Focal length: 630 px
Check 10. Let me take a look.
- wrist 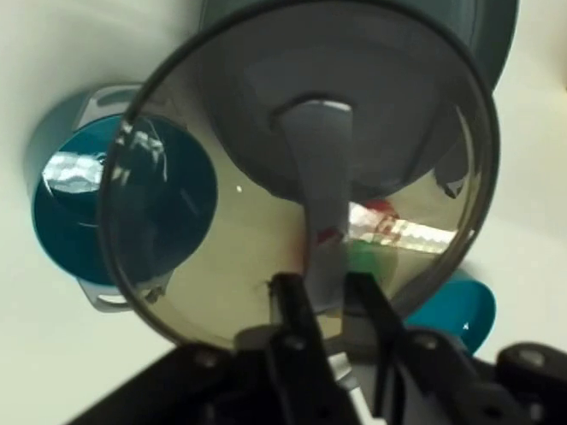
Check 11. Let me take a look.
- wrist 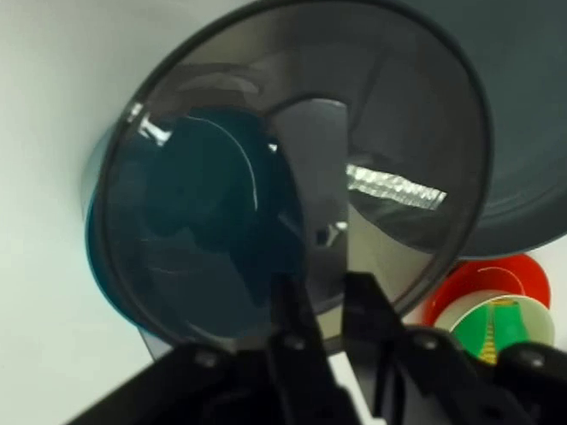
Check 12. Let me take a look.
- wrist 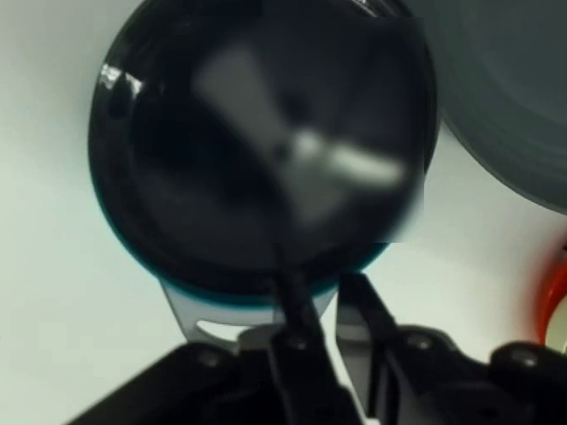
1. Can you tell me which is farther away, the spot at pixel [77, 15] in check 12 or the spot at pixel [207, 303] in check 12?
spot at pixel [77, 15] in check 12
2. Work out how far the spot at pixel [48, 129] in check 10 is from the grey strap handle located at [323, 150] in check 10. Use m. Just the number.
0.272
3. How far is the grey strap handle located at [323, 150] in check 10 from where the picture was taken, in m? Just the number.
0.182
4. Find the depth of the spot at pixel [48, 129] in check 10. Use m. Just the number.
0.396
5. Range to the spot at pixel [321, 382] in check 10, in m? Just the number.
0.108
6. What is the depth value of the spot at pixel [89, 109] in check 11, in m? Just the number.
0.333
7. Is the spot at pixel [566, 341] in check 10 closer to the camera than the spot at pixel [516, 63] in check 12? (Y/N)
N
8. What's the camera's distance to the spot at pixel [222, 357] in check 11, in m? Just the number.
0.120
